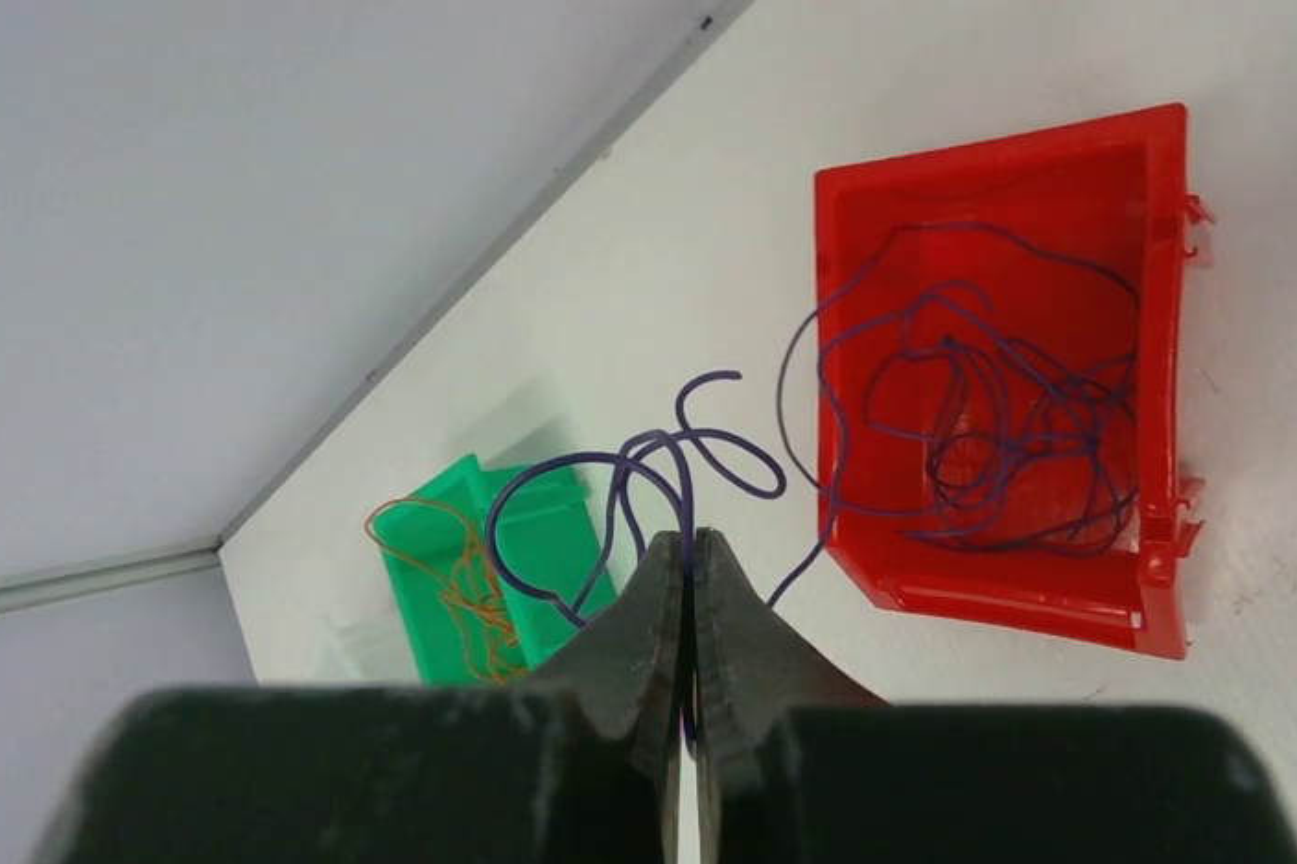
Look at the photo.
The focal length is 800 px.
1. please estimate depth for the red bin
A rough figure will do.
23 centimeters.
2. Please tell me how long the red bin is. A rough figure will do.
17 centimeters.
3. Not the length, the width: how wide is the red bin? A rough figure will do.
12 centimeters.
